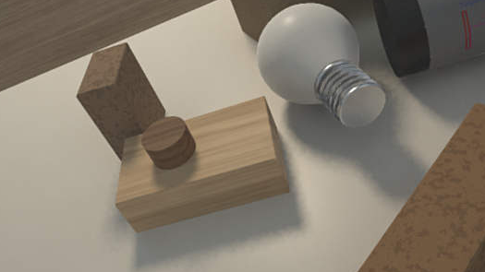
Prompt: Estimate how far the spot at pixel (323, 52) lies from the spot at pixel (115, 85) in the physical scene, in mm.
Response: 115 mm.

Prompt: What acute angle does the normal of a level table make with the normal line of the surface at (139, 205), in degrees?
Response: 90 deg.

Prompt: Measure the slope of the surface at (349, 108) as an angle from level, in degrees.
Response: 90 deg.

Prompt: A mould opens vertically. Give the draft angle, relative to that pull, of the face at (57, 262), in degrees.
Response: 90 deg.

